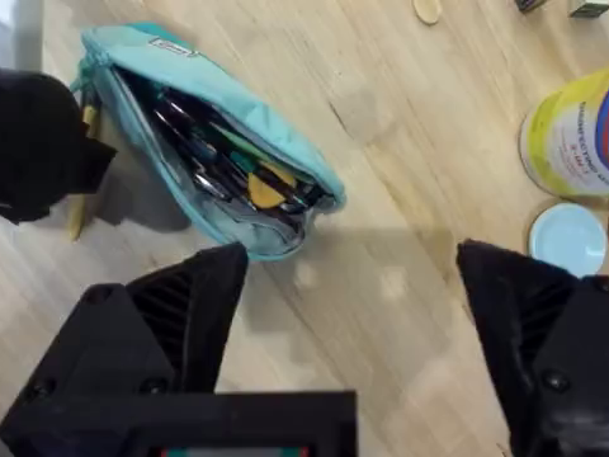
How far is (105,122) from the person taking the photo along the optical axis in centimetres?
42.0

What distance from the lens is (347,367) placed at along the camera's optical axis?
1.439 ft

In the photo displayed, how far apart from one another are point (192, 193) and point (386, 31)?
0.767 feet

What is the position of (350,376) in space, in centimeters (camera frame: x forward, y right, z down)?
(43.9, 4.4, 14.0)

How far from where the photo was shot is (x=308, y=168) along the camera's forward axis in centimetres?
33.5

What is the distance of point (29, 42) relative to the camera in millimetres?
416

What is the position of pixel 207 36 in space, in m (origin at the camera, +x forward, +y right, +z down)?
(0.422, -0.086, -0.172)

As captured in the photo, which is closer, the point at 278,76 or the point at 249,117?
the point at 249,117

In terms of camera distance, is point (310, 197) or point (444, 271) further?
point (444, 271)

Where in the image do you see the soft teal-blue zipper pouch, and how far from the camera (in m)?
(212, 140), 0.389 m

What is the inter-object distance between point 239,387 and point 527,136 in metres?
0.357

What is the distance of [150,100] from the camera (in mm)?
374

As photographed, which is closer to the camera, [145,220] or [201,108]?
[201,108]

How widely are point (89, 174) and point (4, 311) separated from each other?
0.635 ft

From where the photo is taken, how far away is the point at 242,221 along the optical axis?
14.84 inches

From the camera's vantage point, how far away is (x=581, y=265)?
430mm

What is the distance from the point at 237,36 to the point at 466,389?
0.397 metres

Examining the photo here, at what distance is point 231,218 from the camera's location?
0.373 metres
